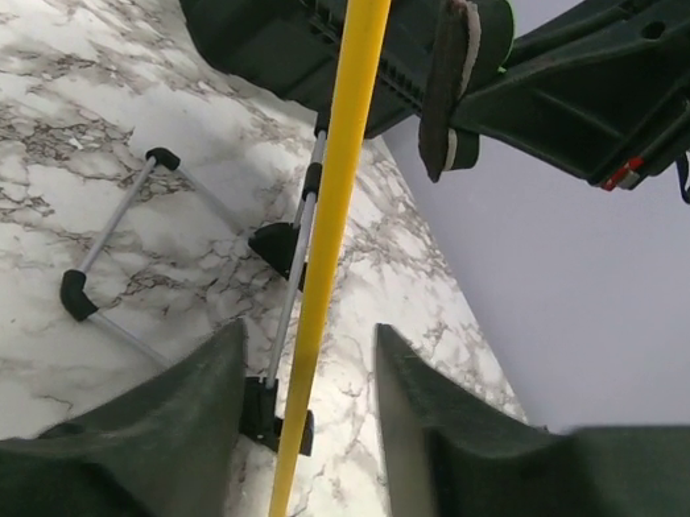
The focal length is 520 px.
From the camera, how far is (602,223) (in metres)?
0.779

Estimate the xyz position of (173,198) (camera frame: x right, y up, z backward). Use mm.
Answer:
(-117, 41, -351)

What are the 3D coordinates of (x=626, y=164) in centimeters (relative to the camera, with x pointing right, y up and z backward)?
(12.5, 4.2, -23.3)

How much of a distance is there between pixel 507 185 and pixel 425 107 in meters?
0.654

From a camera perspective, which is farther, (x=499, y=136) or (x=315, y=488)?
(x=315, y=488)

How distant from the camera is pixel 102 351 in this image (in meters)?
0.248

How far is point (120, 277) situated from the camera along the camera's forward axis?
27.9 cm

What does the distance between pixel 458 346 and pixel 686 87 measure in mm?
523

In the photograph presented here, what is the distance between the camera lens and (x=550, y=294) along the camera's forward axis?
0.816 meters

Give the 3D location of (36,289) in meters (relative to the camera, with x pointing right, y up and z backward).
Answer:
(-0.144, -0.014, -0.235)

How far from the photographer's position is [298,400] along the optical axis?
14.2cm

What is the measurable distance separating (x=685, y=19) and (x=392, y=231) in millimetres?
514

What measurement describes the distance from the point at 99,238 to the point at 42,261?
1.42 inches

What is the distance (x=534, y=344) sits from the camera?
829mm

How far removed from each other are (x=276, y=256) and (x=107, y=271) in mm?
155

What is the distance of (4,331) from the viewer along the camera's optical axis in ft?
0.699

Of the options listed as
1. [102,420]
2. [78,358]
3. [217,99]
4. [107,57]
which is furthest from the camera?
[217,99]

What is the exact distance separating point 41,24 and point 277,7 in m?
0.199

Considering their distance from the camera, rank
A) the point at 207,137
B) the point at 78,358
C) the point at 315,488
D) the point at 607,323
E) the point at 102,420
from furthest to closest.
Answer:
the point at 607,323 → the point at 207,137 → the point at 315,488 → the point at 78,358 → the point at 102,420

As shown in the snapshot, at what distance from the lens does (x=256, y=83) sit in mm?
555

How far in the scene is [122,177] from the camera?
1.045 ft

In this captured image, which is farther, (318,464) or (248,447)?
(318,464)

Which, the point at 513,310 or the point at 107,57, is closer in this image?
the point at 107,57
